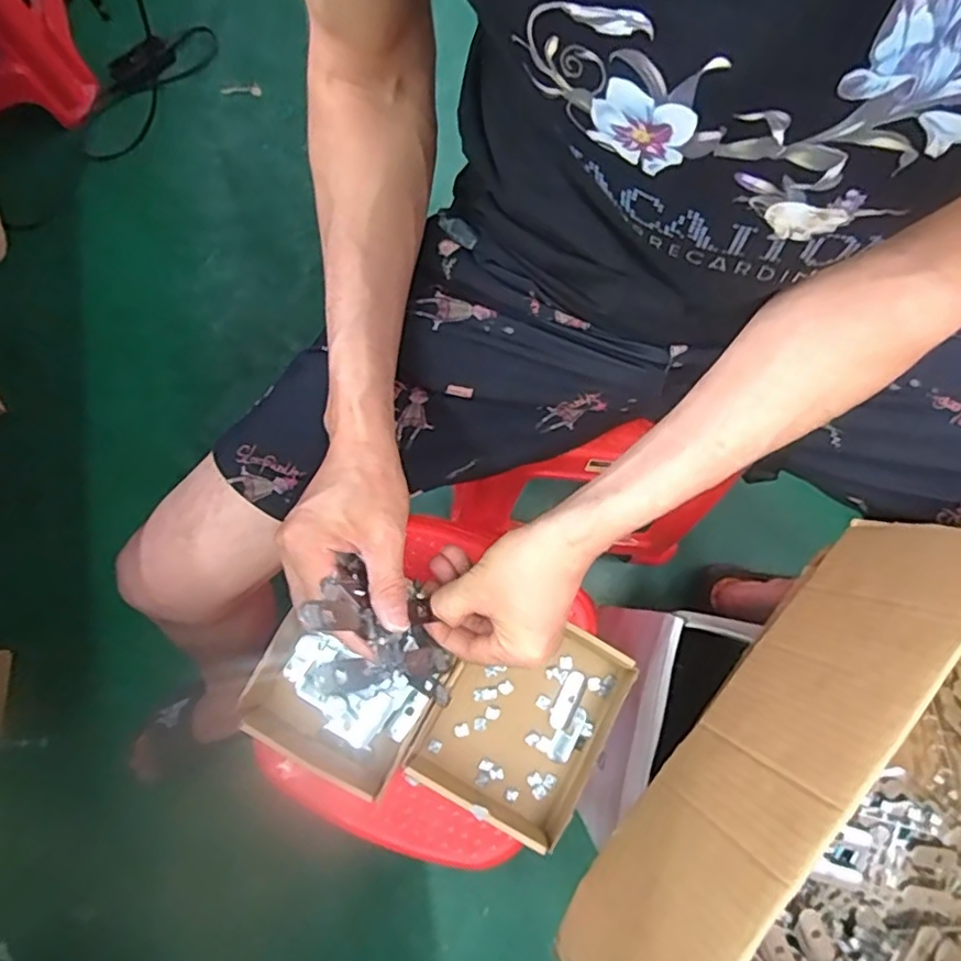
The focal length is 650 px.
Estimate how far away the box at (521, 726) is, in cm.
53.8
